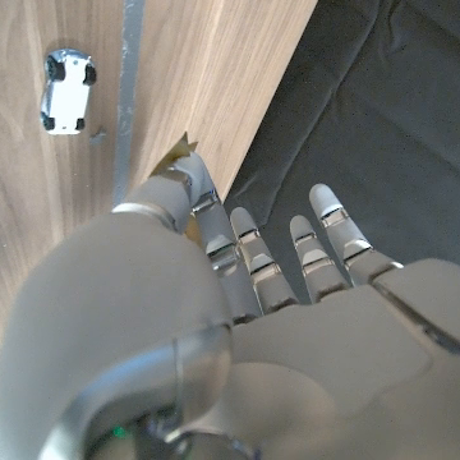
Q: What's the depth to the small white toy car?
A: 8.6 inches.
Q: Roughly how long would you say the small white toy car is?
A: 2.7 inches.
